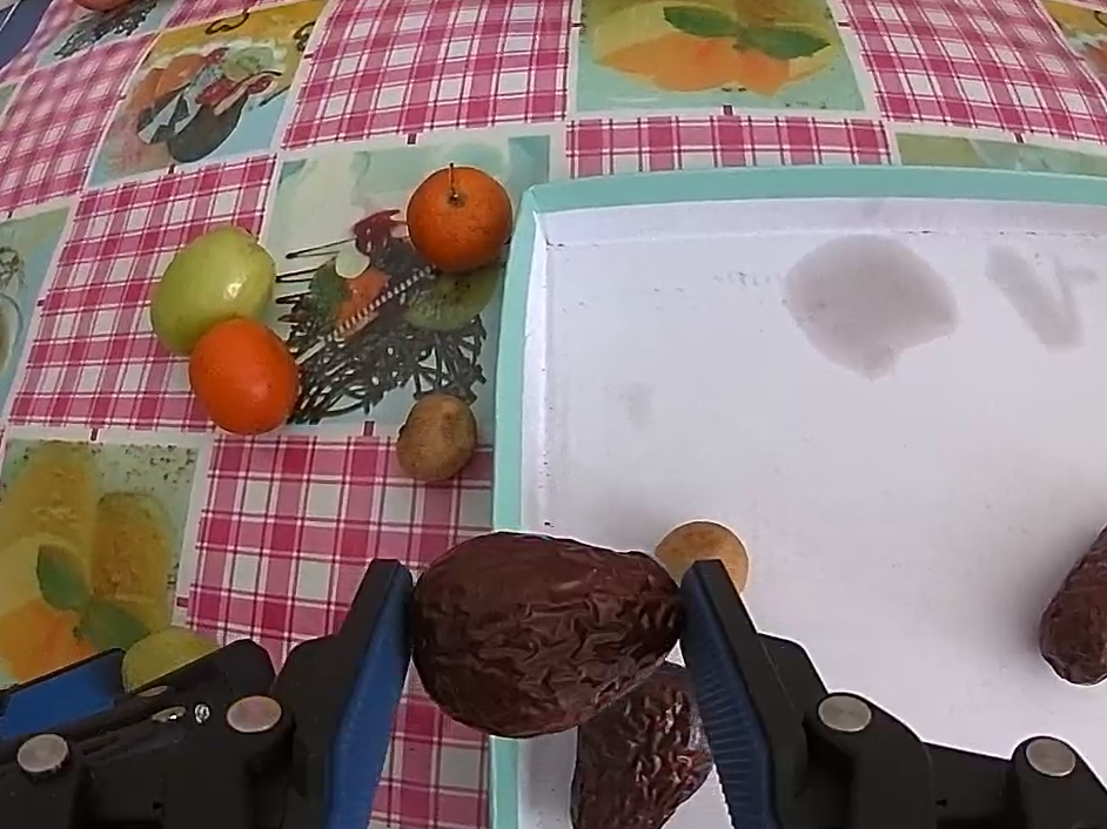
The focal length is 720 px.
If the green fruit at (220, 278) were nudged slightly leftward in the image, would it get farther sideways from the wrinkled dark brown date at (532, 633)?

yes

Would moving the small tan fruit at (435, 447) leftward in the camera view bring it horizontally closer to the green fruit at (220, 278)?

yes

By the rule that equal-sized things look smaller with distance, which of two equal-sized objects at these positions would seem smallest, the wrinkled dark brown date at (532, 633) or the green fruit at (220, 278)?

the green fruit

If the camera fired its flash, would the wrinkled dark brown date at (532, 633) catch more of that light than the small tan fruit at (435, 447)?

yes

Which is nearer to bumping into the bottom border of the picture: the green fruit at (220, 278) or the wrinkled dark brown date at (532, 633)?

the wrinkled dark brown date

